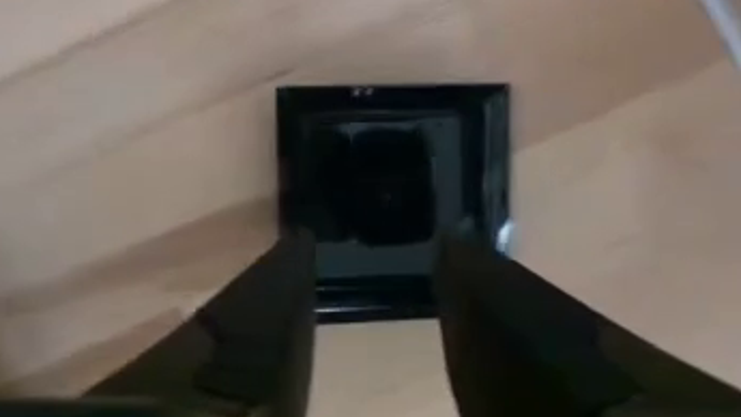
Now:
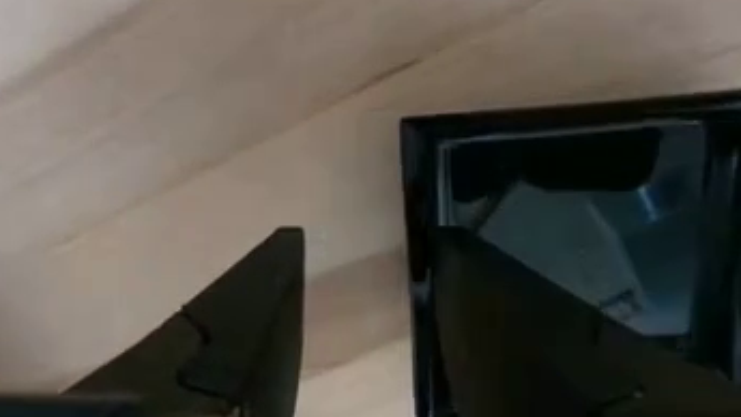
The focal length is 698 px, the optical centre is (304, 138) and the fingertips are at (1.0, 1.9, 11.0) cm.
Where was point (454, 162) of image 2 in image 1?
[307, 125]
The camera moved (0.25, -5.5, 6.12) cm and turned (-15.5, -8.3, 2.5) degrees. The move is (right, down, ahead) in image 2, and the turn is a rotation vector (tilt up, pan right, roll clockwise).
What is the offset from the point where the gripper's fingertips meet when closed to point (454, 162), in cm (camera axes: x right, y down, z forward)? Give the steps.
Match in image 1: (307, 125)
Lens distortion: small
Corrected for the turn = (307, 125) rotated by (15.5, 8.3, -2.5) degrees = (407, -74)
Disparity in y = -74 - 162 = -236 px
Pixels from centre = -74 - 138 = -212 px
Depth = (focal length · move down - pixels from centre · move ahead) / disparity = (698 · (-5.5) - (-212) · 6.12) / (-236) = (-3839 - (-1297.44)) / (-236) = -2541.56 / (-236) = 10.8 cm
Right of the camera = (x - centre x) · depth / focal length = (454 - 304) · 10.8 / 698 = 2.3 cm
Down from the camera = (y - centre y) · depth / focal length = (162 - 138) · 10.8 / 698 = 0.4 cm
Offset = (right, down, depth) - fingertips = (2.3, 0.4, 10.8) - (1.0, 1.9, 11.0) = (1.3, -1.5, -0.2) cm
Between the fingers? maybe
